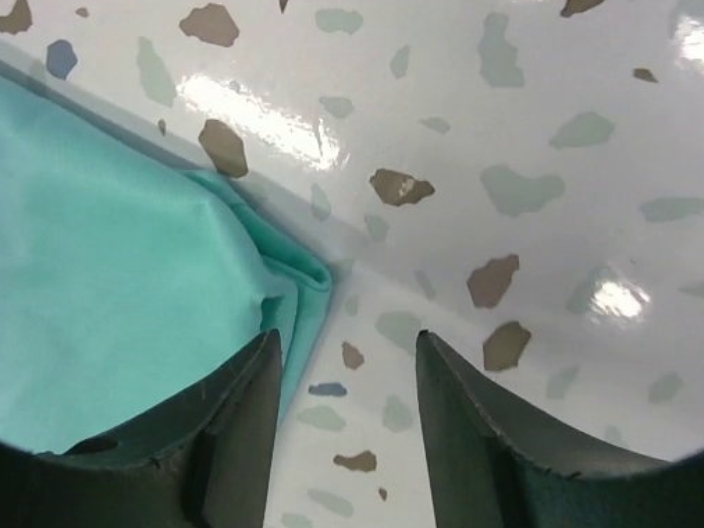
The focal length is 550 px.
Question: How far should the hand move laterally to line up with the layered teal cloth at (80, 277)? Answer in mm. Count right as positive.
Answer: -102

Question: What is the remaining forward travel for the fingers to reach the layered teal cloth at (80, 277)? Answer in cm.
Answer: 5.1

